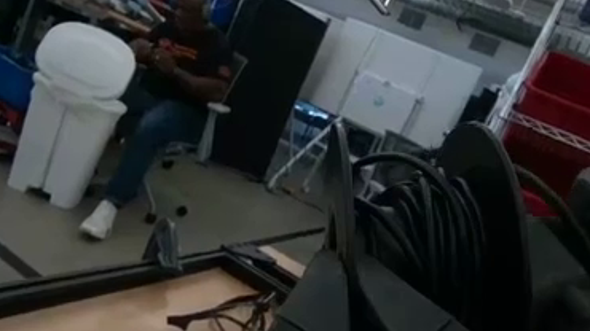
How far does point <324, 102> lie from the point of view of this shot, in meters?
about 4.65 m

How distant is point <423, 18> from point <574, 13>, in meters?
about 3.17 m

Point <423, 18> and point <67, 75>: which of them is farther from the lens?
point <423, 18>

